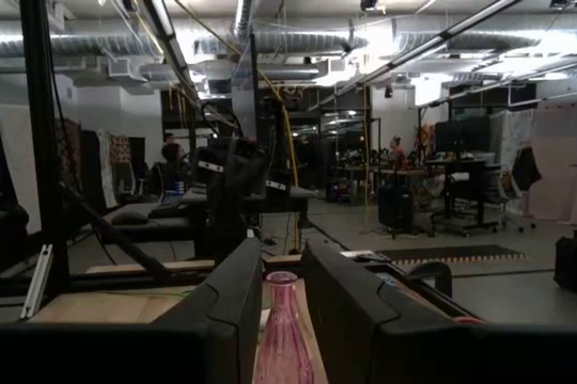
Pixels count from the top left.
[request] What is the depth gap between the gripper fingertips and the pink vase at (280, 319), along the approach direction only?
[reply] 7.6 inches
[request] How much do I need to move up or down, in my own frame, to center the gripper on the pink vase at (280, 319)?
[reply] down 7.5 inches
